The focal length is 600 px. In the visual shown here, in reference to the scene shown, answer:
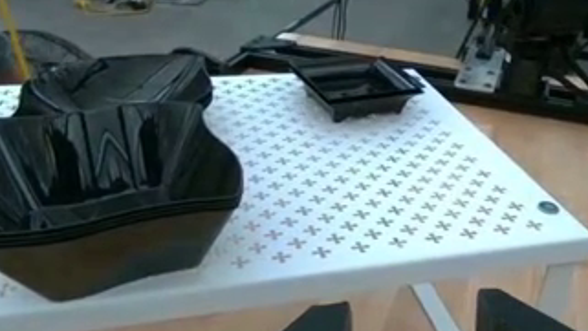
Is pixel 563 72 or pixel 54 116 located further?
pixel 563 72

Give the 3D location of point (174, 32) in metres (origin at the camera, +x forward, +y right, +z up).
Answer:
(3.547, -0.672, 0.762)

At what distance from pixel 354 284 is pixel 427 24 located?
3341 mm

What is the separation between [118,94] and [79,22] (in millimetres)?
3643

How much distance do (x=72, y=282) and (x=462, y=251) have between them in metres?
0.144

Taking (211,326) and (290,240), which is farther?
(211,326)

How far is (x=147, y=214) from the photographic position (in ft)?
0.605

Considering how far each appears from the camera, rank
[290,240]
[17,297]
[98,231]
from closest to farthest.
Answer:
[98,231] → [17,297] → [290,240]

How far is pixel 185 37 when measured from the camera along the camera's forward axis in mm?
3454

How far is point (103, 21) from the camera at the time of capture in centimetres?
371.2

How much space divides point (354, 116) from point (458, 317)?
6.39 inches

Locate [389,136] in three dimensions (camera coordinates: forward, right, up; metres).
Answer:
(0.327, 0.053, 0.016)

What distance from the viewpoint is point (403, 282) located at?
230mm

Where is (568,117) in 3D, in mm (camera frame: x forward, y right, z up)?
(687, 330, 58)

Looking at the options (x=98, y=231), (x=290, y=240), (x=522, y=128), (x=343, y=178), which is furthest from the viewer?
(x=522, y=128)

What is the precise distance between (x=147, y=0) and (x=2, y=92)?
154.41 inches

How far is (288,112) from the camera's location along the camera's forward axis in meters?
0.352

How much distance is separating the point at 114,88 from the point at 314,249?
14.4 centimetres

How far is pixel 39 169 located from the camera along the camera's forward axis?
9.16 inches

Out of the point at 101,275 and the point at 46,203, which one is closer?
the point at 101,275

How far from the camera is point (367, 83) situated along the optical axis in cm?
36.3

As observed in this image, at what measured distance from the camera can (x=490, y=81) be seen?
0.737 meters

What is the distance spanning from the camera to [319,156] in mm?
305
